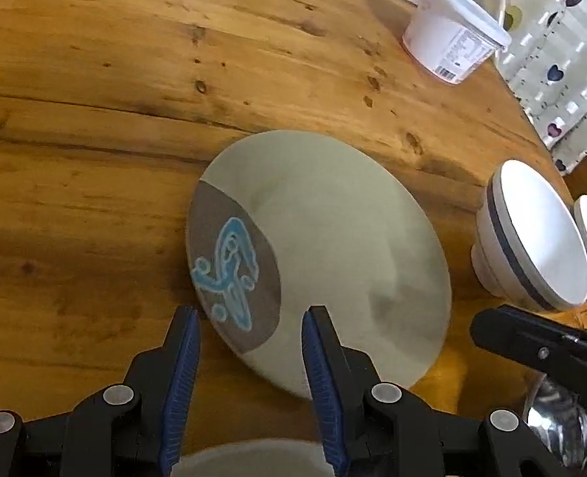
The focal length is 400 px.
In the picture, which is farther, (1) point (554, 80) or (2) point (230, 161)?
(1) point (554, 80)

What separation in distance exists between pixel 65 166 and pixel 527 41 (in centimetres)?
80.4

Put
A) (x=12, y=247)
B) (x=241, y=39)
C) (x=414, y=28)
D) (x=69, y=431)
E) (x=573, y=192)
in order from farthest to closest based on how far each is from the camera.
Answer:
(x=573, y=192), (x=414, y=28), (x=241, y=39), (x=12, y=247), (x=69, y=431)

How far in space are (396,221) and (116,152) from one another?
0.16 metres

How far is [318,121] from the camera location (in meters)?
0.27

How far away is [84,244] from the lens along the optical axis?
0.518ft

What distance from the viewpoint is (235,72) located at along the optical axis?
0.26 meters

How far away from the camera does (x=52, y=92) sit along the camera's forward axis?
18.4cm

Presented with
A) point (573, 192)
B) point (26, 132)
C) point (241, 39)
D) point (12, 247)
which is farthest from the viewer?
point (573, 192)

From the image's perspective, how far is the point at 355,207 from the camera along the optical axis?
0.23 meters

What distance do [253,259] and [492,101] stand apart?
17.45 inches

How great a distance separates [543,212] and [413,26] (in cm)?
25.6

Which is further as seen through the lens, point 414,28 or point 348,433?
point 414,28

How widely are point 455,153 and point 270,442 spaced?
0.957ft

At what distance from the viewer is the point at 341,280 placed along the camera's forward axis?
201 millimetres

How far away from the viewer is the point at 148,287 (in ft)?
0.54

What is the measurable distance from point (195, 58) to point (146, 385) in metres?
0.23

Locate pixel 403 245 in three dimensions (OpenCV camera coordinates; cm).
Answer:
(6.4, 0.5, 22.6)

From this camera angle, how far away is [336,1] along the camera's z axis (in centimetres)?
40.3

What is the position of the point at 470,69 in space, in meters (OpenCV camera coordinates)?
(0.205, -0.186, 0.389)

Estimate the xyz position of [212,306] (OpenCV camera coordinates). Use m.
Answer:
(-0.031, 0.027, 0.151)

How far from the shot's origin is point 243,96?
9.73 inches

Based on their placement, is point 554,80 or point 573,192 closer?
point 554,80
